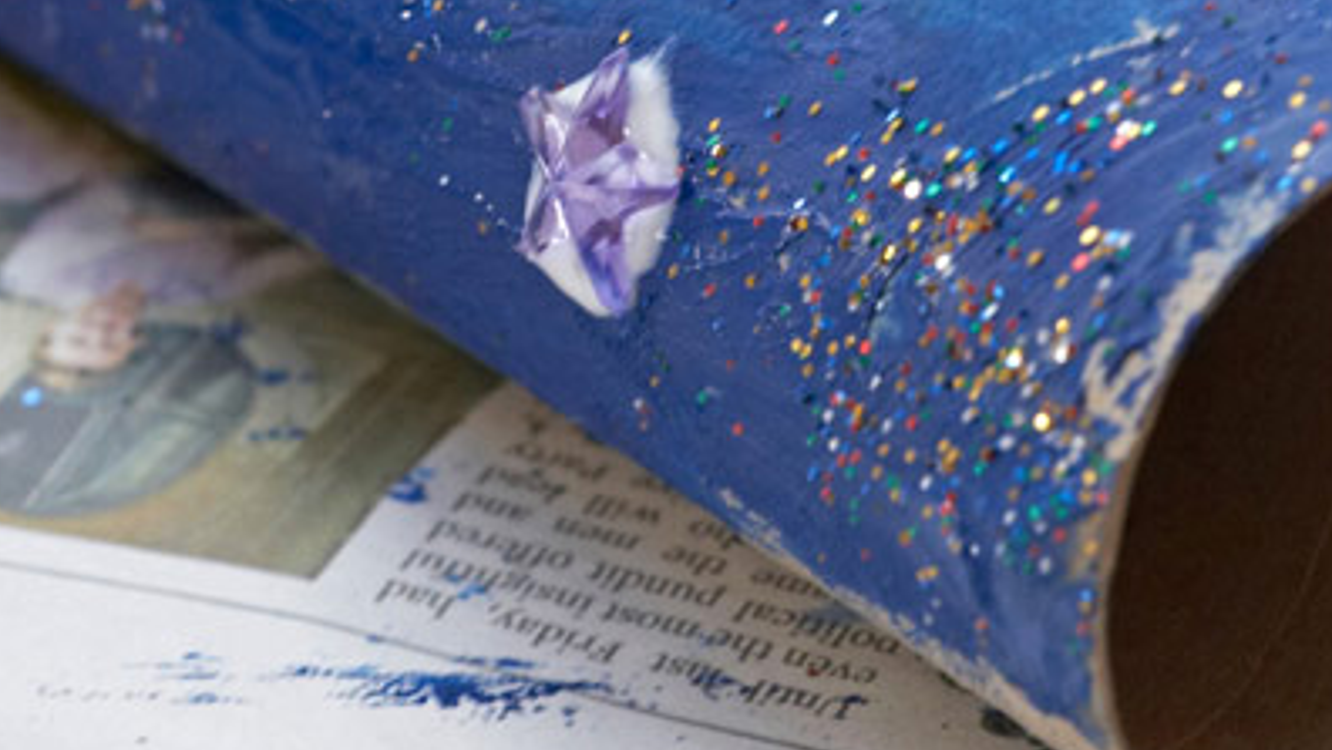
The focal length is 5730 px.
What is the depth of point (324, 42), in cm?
33.5
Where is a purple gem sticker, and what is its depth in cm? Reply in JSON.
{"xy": [600, 179], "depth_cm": 32.1}
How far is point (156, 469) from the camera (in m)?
0.351
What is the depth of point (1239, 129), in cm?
30.2
